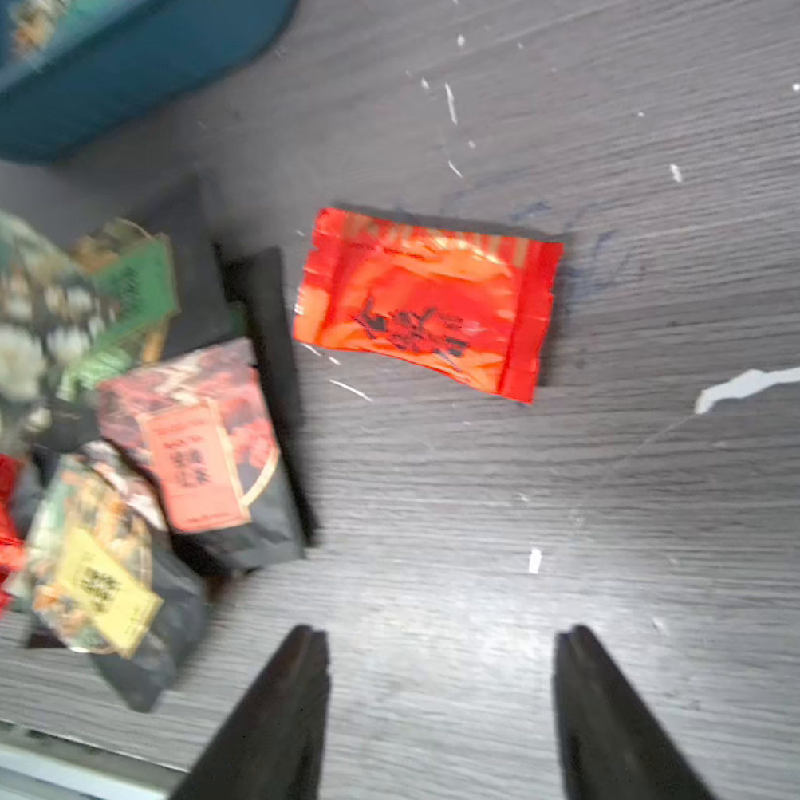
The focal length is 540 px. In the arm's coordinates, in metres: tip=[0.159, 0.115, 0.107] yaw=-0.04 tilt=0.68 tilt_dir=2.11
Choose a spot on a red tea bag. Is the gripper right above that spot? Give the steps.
Red tea bag: pixel (428, 305)
Going straight down, the gripper lands at: (576, 525)
Gap right in the picture ≈ -0.051 m
Gap up in the picture ≈ 0.073 m
Picture right, in the arm's axes = (cos(yaw), sin(yaw)) = (cos(-0.04), sin(-0.04)) = (0.999, -0.040)
Picture up, in the arm's axes = (-sin(yaw), cos(yaw)) = (0.040, 0.999)
Move = gap right * picture right + gap up * picture up = -0.051 * (0.999, -0.040) + 0.073 * (0.040, 0.999) = (-0.048, 0.075) m
New position = tip + move = (0.159, 0.115) + (-0.048, 0.075) = (0.111, 0.190) m
Distance to move = sqrt((-0.048)^2 + 0.075^2) = 0.089 m
Lined up (within 0.02 m)? 0.089 >= 0.02, so no
